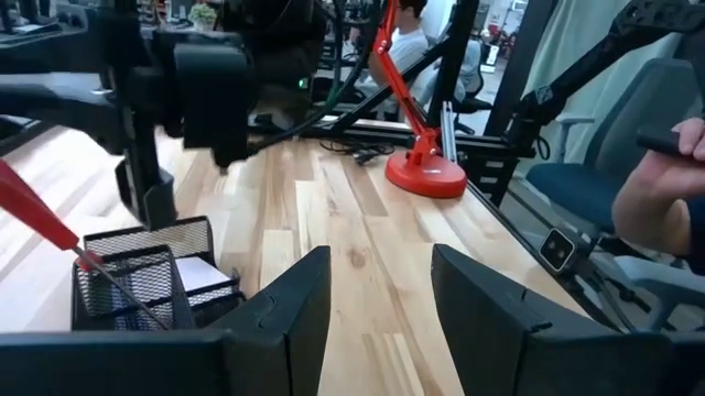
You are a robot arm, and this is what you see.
Input: What's the distance to point (307, 315) from the camera position? No need to be exact.
Output: 3 in
Input: What's the distance to point (683, 294) from the camera position? No need to be exact.
Output: 30 in
Input: What's the distance to point (522, 142) from the camera position? No need to be exact.
Output: 34 in
Input: What's the distance to point (373, 221) from the camera position? No need to be exact.
Output: 20 in
Input: What's the distance to point (571, 25) from the camera position? No need to be exact.
Output: 102 in
Input: What's the distance to point (481, 243) from the camera position? No need to be exact.
Output: 20 in
Input: If I'm looking through this camera, how far away is point (483, 306)? No need to be exact.
Output: 3 in
Input: For the log: distance between point (307, 315) and point (522, 142)? No need to be exact.
Output: 36 in
